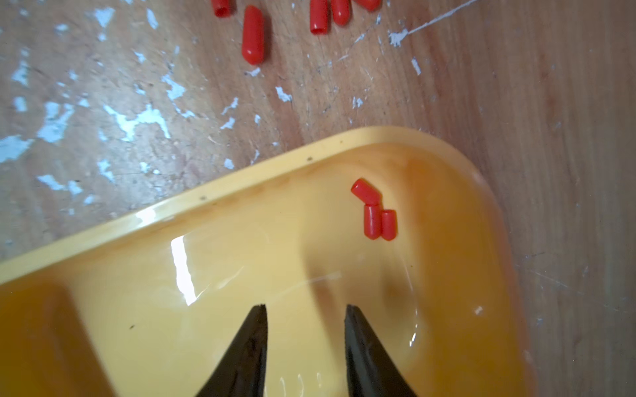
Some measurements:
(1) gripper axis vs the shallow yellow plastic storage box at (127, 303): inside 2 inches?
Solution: No
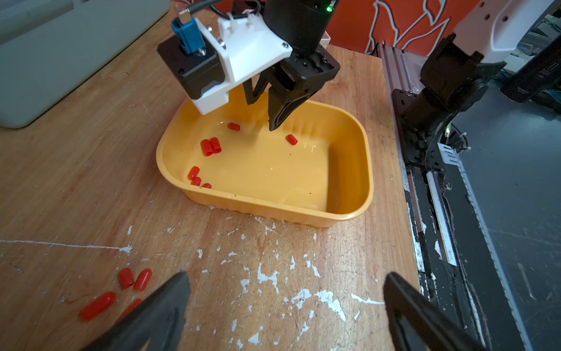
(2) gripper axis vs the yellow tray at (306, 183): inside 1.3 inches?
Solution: No
